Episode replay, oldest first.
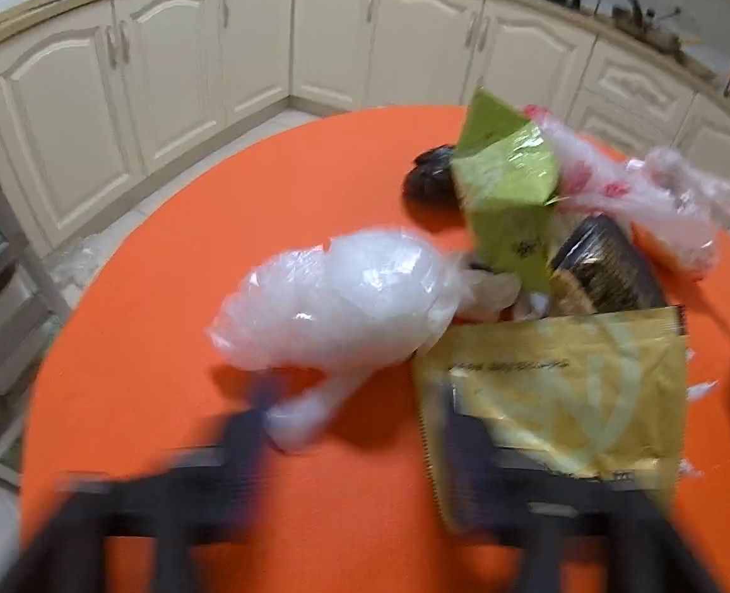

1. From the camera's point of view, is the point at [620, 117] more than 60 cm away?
yes
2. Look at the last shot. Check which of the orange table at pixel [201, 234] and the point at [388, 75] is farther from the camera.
the point at [388, 75]
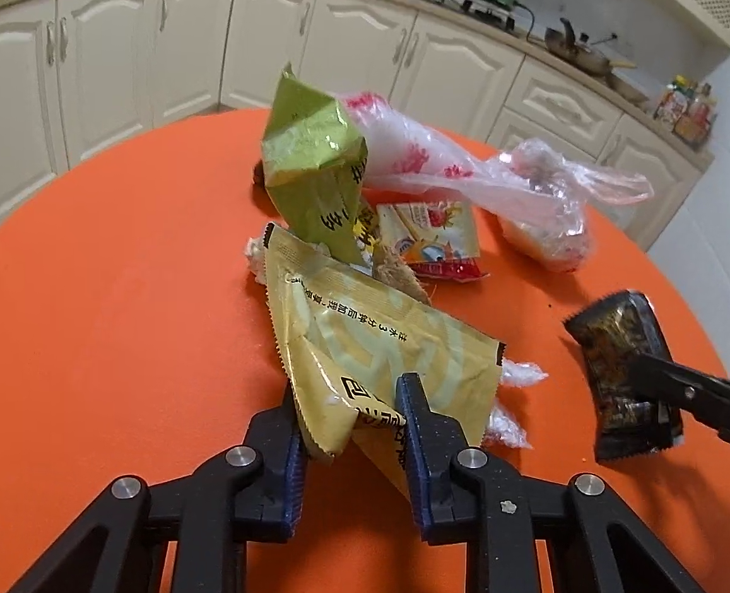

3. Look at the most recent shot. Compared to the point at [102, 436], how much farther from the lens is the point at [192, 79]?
roughly 113.8 cm
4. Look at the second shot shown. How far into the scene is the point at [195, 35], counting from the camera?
roughly 116.8 cm
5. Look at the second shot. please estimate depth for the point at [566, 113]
roughly 122.9 cm
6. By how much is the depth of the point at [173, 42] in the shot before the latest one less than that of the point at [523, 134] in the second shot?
39.4 cm
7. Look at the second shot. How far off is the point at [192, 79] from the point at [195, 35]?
roughly 19.4 cm
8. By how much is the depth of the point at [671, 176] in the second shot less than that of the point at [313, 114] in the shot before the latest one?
55.9 cm
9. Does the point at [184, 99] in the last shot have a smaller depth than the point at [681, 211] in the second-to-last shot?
no
